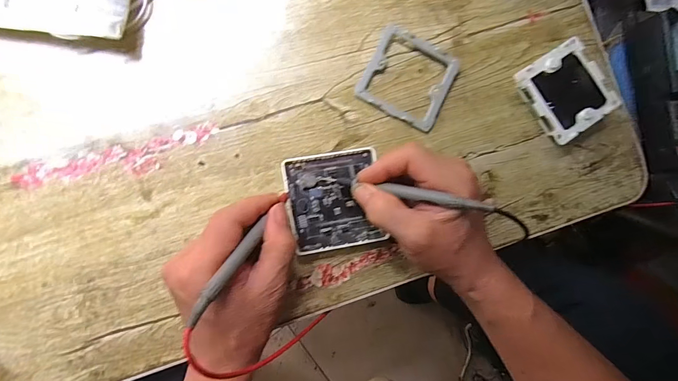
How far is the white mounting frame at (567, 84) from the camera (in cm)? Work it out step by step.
Edge pixels: (540, 56), (589, 127)
Actual size ≈ 8.7 cm
Size in pixels = √((589 − 540)² + (127 − 56)²) = 86 px
Focal length ≈ 340 px
Depth = focal length × actual size ÷ size in pixels = 340 × 8.7 ÷ 86 = 34.4 cm
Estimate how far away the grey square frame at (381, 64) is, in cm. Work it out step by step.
Edge pixels: (370, 59), (446, 97)
Actual size ≈ 8.5 cm
Size in pixels = √((446 − 370)² + (97 − 59)²) = 85 px
Depth = focal length × actual size ÷ size in pixels = 340 × 8.5 ÷ 85 = 34.0 cm
